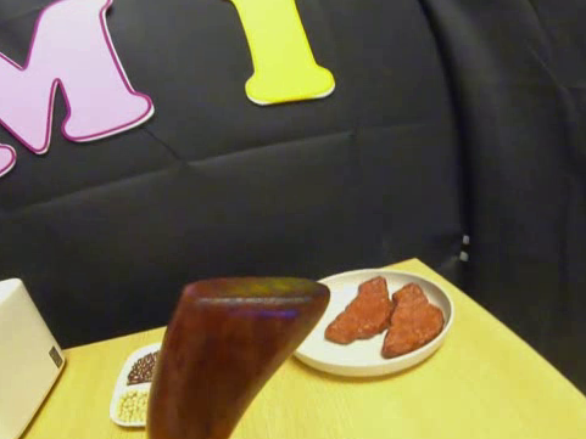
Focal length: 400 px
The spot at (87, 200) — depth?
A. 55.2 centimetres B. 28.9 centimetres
A
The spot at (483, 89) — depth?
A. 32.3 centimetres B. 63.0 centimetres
B
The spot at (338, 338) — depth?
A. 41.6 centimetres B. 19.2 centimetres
A
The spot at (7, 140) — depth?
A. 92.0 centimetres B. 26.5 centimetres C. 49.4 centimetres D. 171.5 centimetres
C
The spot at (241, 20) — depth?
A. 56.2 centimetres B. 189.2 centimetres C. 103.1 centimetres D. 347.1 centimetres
A
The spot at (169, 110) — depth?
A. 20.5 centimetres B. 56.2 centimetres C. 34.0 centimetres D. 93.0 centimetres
B
